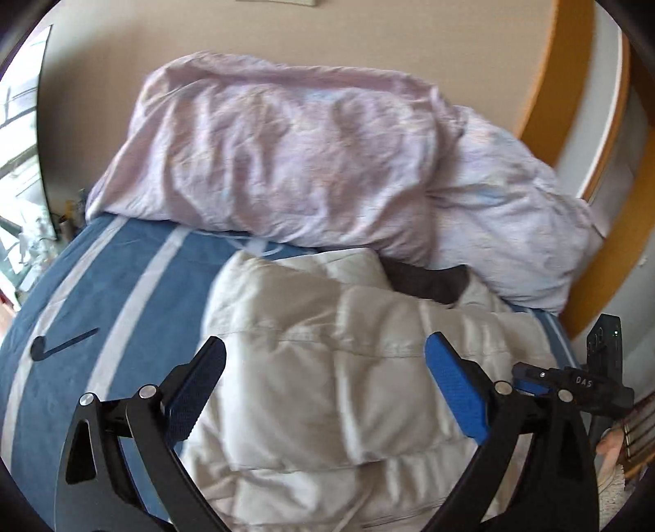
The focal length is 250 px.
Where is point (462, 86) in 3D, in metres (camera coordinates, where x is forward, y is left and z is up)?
(0.362, -0.276, 0.366)

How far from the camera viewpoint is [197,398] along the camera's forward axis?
7.4cm

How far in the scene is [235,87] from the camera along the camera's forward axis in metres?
0.313

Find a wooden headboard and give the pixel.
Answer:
(552, 82)

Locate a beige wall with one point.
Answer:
(204,29)

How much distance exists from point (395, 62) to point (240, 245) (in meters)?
0.442

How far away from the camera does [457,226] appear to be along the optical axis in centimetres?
40.8

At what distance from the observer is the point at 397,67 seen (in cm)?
35.9

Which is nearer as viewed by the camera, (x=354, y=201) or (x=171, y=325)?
(x=171, y=325)

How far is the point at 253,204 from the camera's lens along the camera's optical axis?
1.109ft

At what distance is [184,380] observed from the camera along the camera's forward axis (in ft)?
0.232

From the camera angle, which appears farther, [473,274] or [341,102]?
[473,274]

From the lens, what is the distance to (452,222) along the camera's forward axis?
410 millimetres

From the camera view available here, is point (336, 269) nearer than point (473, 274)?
Yes

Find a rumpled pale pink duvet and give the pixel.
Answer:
(286, 163)

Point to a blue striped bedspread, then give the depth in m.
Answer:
(122, 286), 0.242 m

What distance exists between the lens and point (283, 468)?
13.4 cm

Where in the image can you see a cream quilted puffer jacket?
[327, 388]

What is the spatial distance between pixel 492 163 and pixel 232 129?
0.432 m

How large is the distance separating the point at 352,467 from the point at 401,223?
324 mm

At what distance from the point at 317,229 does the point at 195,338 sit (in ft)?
0.717

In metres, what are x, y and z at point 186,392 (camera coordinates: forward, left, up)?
(0.068, 0.048, -0.043)
